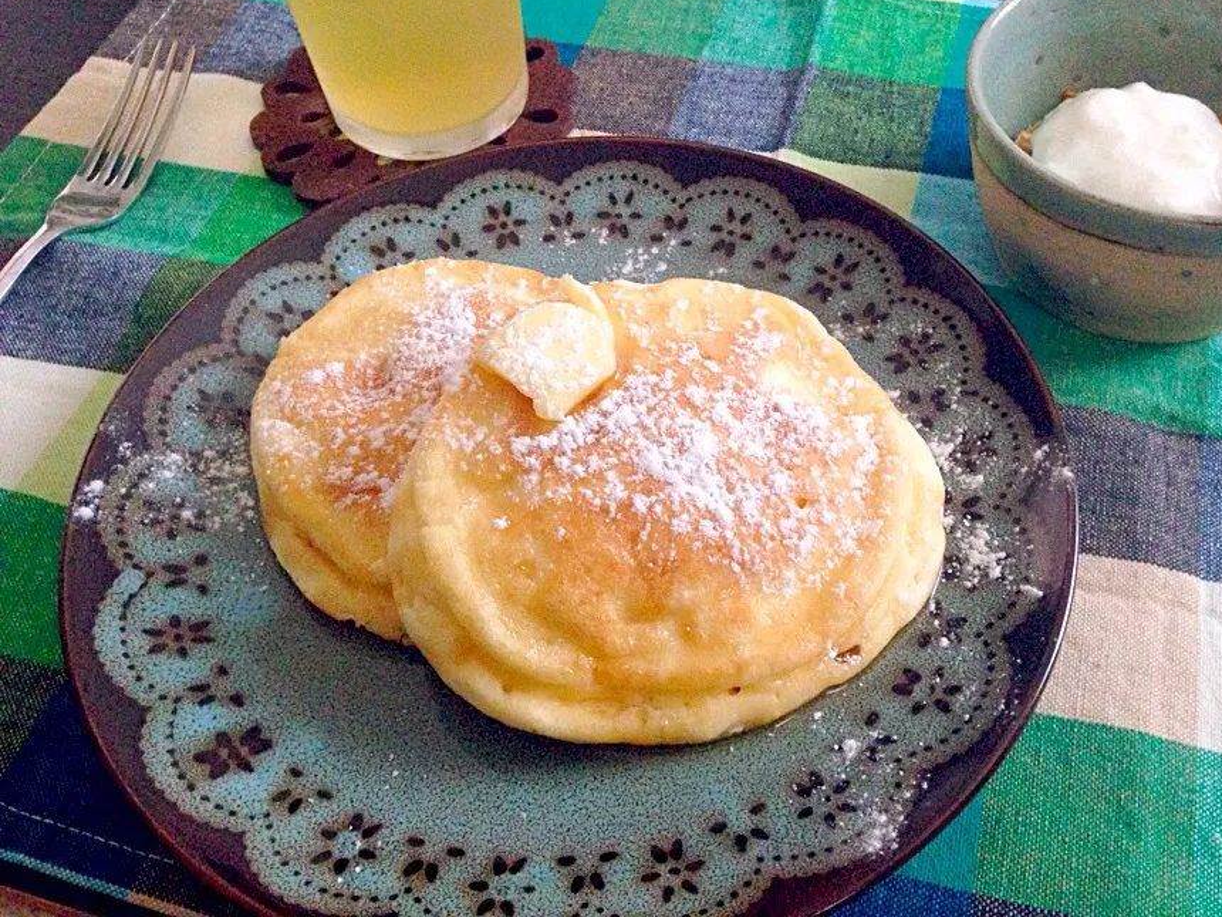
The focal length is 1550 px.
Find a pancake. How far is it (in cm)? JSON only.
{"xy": [667, 528], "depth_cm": 33.6}
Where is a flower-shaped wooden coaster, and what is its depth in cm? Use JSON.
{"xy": [351, 165], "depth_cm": 48.0}
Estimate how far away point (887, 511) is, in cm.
34.8
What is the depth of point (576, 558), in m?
0.33
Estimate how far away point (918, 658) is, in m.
0.35
